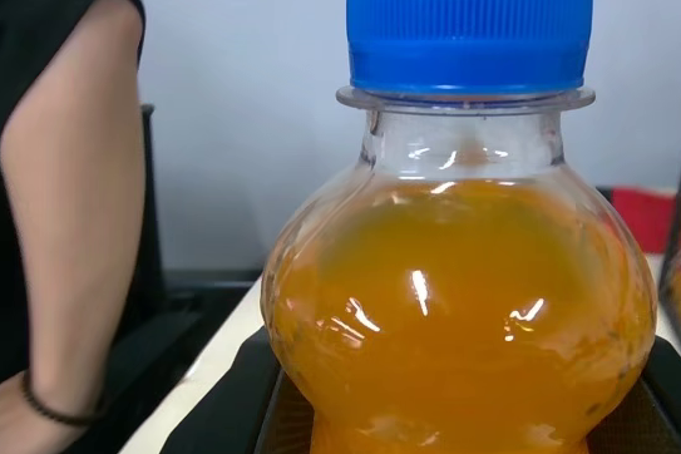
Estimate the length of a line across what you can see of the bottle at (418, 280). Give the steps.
Actual size ≈ 5.6 cm
Opposite edges: (263, 280), (651, 280)
Apparent size = 651 − 263 = 388 px
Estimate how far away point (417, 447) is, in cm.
6.8
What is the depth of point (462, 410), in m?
0.064
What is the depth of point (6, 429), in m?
0.359
